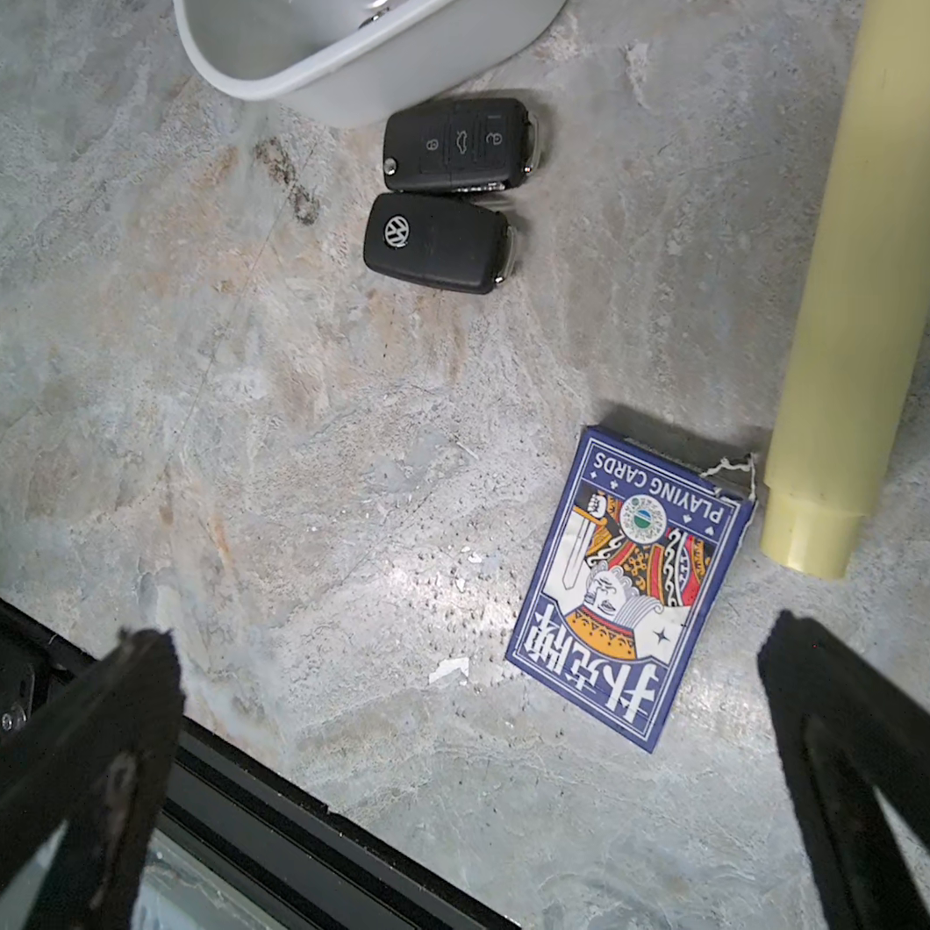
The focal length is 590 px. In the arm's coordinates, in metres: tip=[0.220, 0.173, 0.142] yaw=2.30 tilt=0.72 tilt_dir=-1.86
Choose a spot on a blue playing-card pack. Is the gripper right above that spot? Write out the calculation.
Blue playing-card pack: pixel (625, 590)
Going straight down, the gripper lands at: (619, 602)
Error right in the image ~ 0.003 m
Error up in the image ~ 0.004 m
Image right, in the arm's axes = (cos(yaw), sin(yaw)) = (cos(2.30), sin(2.30)) = (-0.666, 0.746)
Image up, in the arm's axes = (-sin(yaw), cos(yaw)) = (-0.746, -0.666)
Move = error right * image right + error up * image up = 0.003 * (-0.666, 0.746) + 0.004 * (-0.746, -0.666) = (-0.005, 0.000) m
New position = tip + move = (0.220, 0.173) + (-0.005, 0.000) = (0.215, 0.173) m
Length of the move = sqrt((-0.005)**2 + 0.000**2) = 0.005 m
Lined up (within 0.02 m)? 0.005 < 0.02, so yes
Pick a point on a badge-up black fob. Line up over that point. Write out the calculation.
Badge-up black fob: pixel (437, 240)
Going straight down, the gripper lands at: (619, 602)
Error right in the image ~ -0.070 m
Error up in the image ~ 0.131 m
Image right, in the arm's axes = (cos(yaw), sin(yaw)) = (cos(2.30), sin(2.30)) = (-0.666, 0.746)
Image up, in the arm's axes = (-sin(yaw), cos(yaw)) = (-0.746, -0.666)
Move = error right * image right + error up * image up = -0.070 * (-0.666, 0.746) + 0.131 * (-0.746, -0.666) = (-0.051, -0.139) m
New position = tip + move = (0.220, 0.173) + (-0.051, -0.139) = (0.169, 0.034) m
Length of the move = sqrt((-0.051)**2 + (-0.139)**2) = 0.148 m
Lined up before the move (within 0.02 m)? 0.148 >= 0.02, so no
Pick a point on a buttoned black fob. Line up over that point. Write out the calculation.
Buttoned black fob: pixel (458, 144)
Going straight down, the gripper lands at: (619, 602)
Error right in the image ~ -0.060 m
Error up in the image ~ 0.167 m
Image right, in the arm's axes = (cos(yaw), sin(yaw)) = (cos(2.30), sin(2.30)) = (-0.666, 0.746)
Image up, in the arm's axes = (-sin(yaw), cos(yaw)) = (-0.746, -0.666)
Move = error right * image right + error up * image up = -0.060 * (-0.666, 0.746) + 0.167 * (-0.746, -0.666) = (-0.085, -0.156) m
New position = tip + move = (0.220, 0.173) + (-0.085, -0.156) = (0.135, 0.017) m
Length of the move = sqrt((-0.085)**2 + (-0.156)**2) = 0.178 m
Lined up before the move (within 0.02 m)? 0.178 >= 0.02, so no
